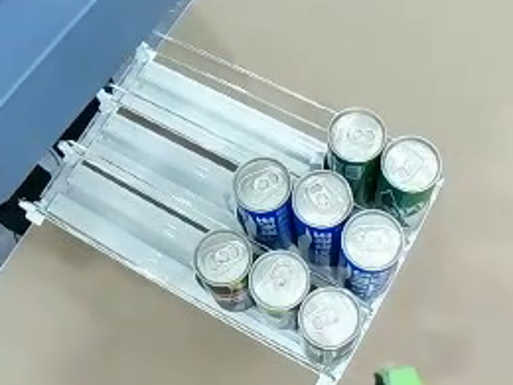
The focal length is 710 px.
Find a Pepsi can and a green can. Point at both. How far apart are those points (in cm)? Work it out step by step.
Pepsi can: at (322, 198), depth: about 58.5 cm
Green can: at (413, 160), depth: about 58.3 cm
Gap in the image plane: about 8.5 cm
Depth gap = 58.5 - 58.3 = 0.2 cm
Straight-line distance = sqrt(gap in the image plane^2 + depth gap^2) = sqrt(8.5^2 + 0.2^2) = 8.5 cm
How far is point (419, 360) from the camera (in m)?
0.653
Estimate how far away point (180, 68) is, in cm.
81.8
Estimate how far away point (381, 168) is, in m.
0.584
